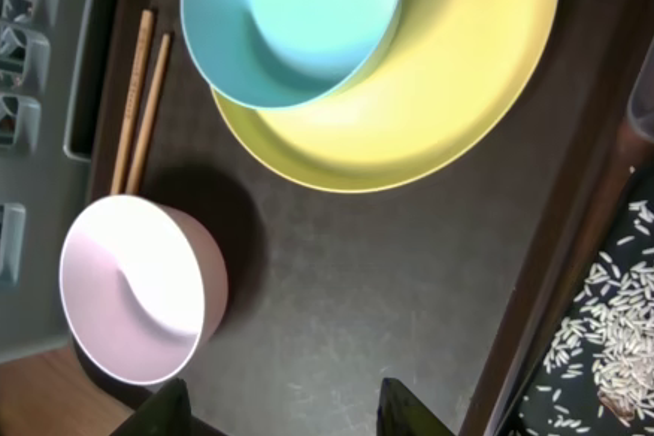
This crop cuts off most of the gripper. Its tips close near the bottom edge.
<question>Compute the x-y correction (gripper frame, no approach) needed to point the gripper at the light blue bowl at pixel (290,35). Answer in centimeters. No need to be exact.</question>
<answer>1 to the right and 6 up</answer>
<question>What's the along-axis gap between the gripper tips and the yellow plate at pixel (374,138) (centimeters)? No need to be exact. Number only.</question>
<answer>20</answer>
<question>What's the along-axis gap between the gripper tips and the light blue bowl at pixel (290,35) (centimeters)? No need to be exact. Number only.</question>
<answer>23</answer>
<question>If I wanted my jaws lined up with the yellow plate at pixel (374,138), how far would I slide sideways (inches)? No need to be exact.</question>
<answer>2 to the right</answer>
